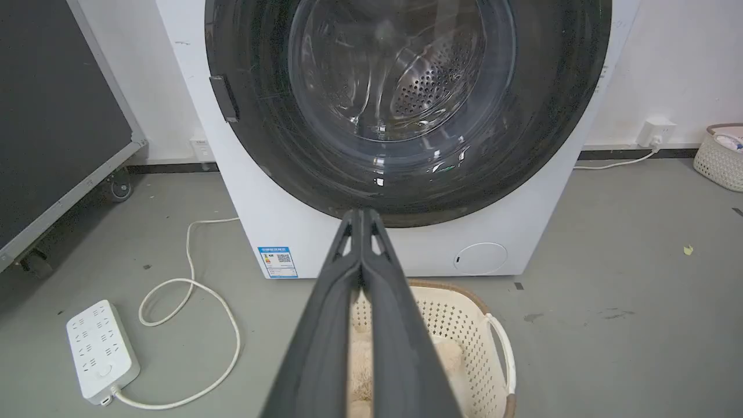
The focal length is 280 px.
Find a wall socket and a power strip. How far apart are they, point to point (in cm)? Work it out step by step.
Wall socket: pixel (659, 128), depth ≈ 93.3 cm
Power strip: pixel (107, 366), depth ≈ 53.3 cm
Offset across the image ≈ 164.9 cm
Depth offset = 93.3 − 53.3 = 40.0 cm
Distance = √(offset across the image² + depth offset²) = √(164.9² + 40.0²) = 169.7 cm
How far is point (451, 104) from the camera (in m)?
0.446
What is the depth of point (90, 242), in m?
0.870
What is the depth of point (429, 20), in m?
0.374
